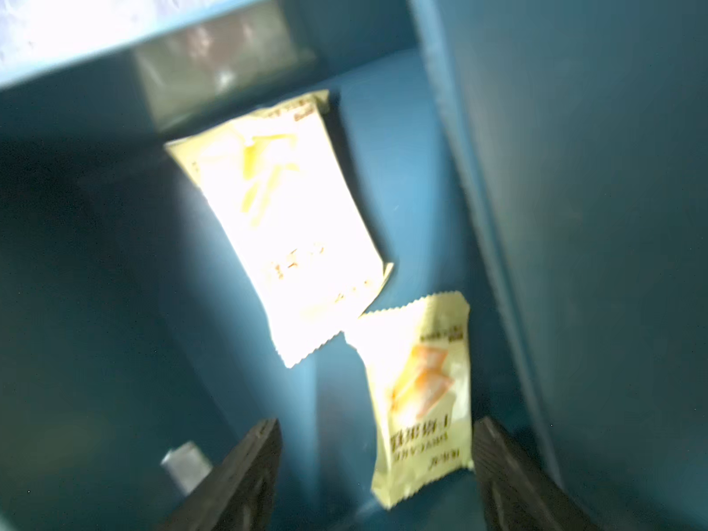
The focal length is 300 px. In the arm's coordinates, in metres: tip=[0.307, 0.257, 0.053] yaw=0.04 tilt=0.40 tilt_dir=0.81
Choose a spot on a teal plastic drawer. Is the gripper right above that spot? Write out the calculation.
Teal plastic drawer: at (400, 151)
Going straight down, the gripper lands at: (351, 364)
Offset right in the image ~ 0.022 m
Offset up in the image ~ 0.087 m
Image right, in the arm's axes = (cos(yaw), sin(yaw)) = (cos(0.04), sin(0.04)) = (0.999, 0.040)
Image up, in the arm's axes = (-sin(yaw), cos(yaw)) = (-0.040, 0.999)
Move = offset right * image right + offset up * image up = 0.022 * (0.999, 0.040) + 0.087 * (-0.040, 0.999) = (0.018, 0.088) m
Target = tip + move = (0.307, 0.257) + (0.018, 0.088) = (0.325, 0.345) m
Distance to move = sqrt(0.018**2 + 0.088**2) = 0.090 m
Lined up (within 0.02 m)? 0.090 >= 0.02, so no
